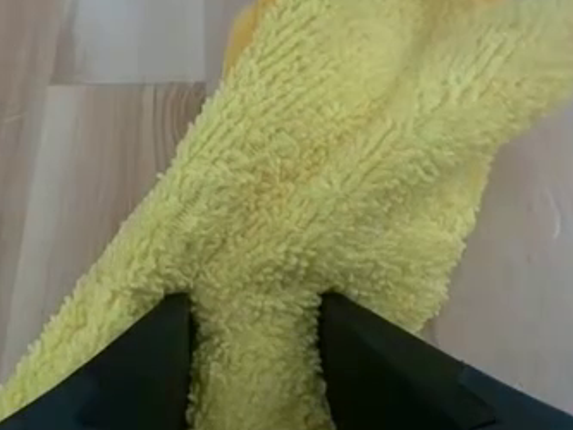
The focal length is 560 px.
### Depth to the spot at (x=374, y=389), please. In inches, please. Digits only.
3.2

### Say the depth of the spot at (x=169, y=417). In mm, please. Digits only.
78

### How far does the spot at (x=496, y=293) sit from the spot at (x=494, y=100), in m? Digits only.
0.045

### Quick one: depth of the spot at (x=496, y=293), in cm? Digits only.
13.9

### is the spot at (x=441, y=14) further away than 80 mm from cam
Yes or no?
Yes

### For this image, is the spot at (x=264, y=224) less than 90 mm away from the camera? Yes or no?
No

